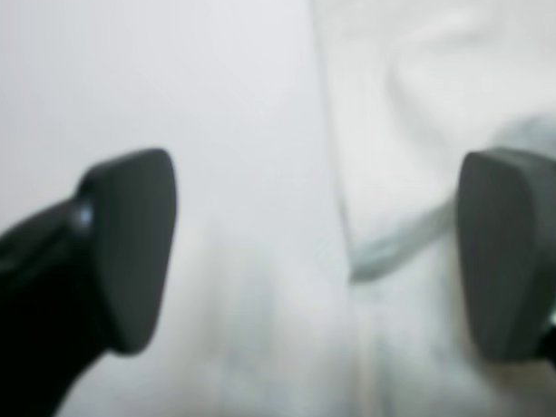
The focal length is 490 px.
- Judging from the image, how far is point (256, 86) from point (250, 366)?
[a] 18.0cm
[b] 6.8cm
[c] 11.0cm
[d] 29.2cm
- c
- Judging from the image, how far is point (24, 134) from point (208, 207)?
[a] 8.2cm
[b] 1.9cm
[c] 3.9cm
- a
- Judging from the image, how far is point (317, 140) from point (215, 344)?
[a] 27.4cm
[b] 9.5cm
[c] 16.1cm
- b
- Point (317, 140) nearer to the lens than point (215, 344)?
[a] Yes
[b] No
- a
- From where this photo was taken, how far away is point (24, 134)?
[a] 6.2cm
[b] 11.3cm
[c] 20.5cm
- c
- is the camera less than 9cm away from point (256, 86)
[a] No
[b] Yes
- a
